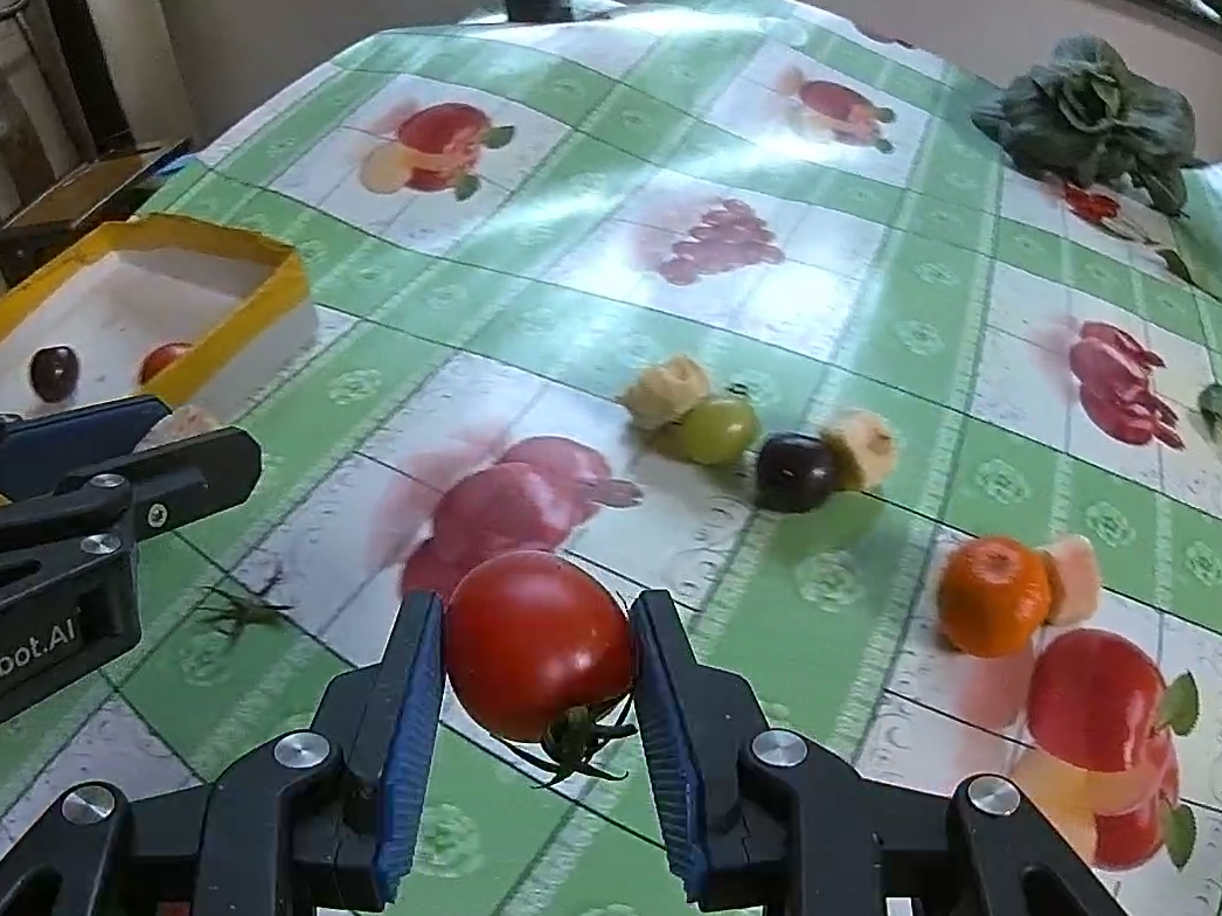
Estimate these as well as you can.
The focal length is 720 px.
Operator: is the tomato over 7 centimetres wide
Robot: No.
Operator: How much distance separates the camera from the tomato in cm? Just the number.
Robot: 10.6
